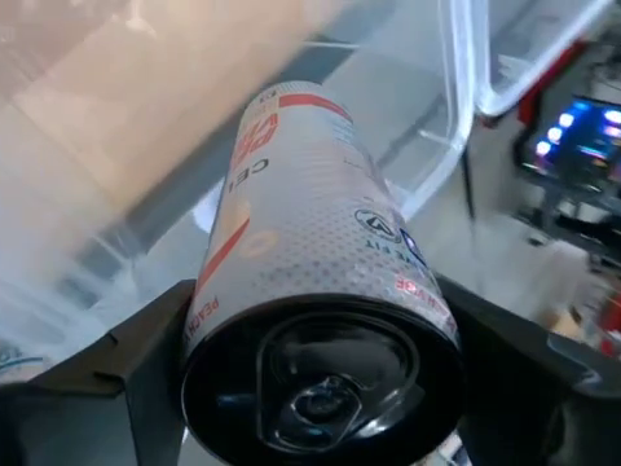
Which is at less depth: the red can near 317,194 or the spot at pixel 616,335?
The red can near 317,194

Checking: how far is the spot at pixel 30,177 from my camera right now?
22.3 centimeters

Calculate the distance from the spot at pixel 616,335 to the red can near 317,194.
430.7 centimeters

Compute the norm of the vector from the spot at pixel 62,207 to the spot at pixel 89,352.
21.4 centimeters

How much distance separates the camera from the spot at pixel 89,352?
6.6 centimeters

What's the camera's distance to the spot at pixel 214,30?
25.7 centimeters

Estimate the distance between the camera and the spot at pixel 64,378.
5.7 centimeters

